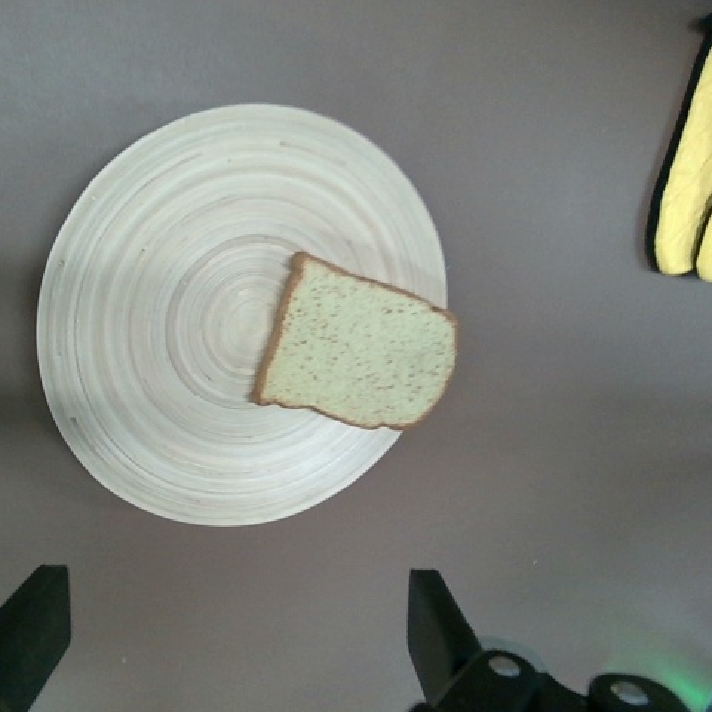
The lateral offset of the plate at x=175, y=245 from the gripper fingertips is 5.7 cm left.
Taken left-right from the claw, the bread at x=359, y=352 is located 7.1 cm right.
The forward offset of the plate at x=175, y=245 from the gripper's fingertips along the gripper's pointing direction is 22.8 cm.
Projected onto the approach axis, the distance from the fingertips to the bread at x=359, y=352 comes to 26.8 cm.
Relative to where the jaws point in the wrist view, the plate at x=175, y=245 is 12.0 cm up.
